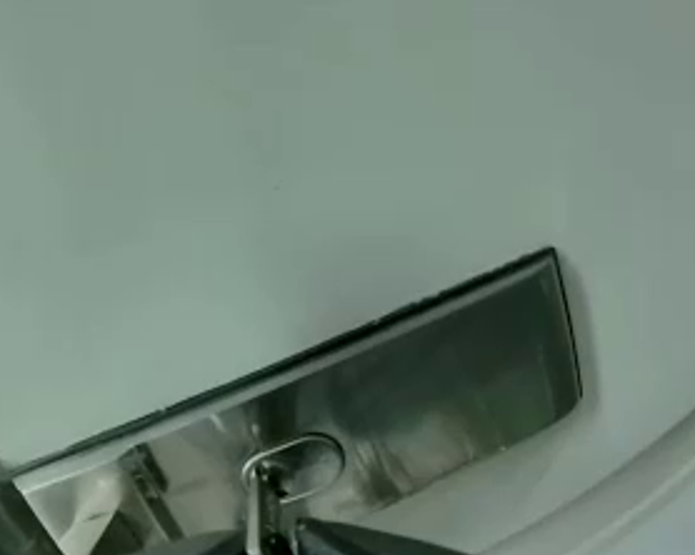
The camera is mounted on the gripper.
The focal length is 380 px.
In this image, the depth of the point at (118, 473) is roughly 11.4 cm.
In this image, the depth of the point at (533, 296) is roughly 15.6 cm.
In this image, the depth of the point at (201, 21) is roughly 12.4 cm.
